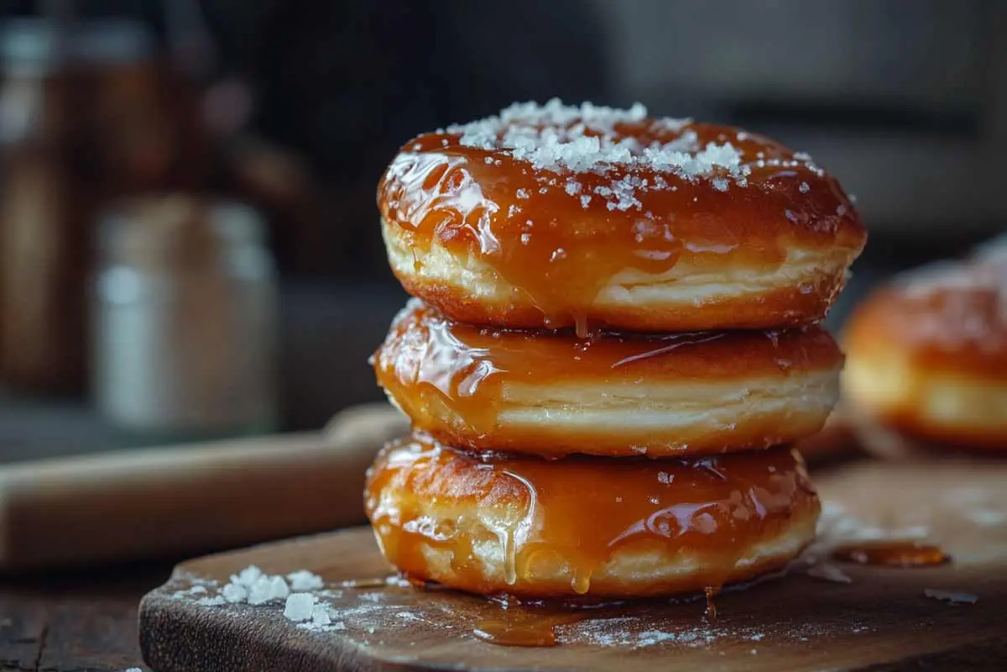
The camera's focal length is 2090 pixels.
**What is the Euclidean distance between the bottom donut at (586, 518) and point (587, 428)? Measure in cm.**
About 2cm.

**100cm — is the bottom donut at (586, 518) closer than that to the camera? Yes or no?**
Yes.

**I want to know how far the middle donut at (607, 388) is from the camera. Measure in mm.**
About 412mm.

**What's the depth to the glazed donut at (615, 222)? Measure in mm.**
About 408mm.

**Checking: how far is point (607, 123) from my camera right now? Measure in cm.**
About 46cm.

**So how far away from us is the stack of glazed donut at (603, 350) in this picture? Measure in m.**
About 0.41m.

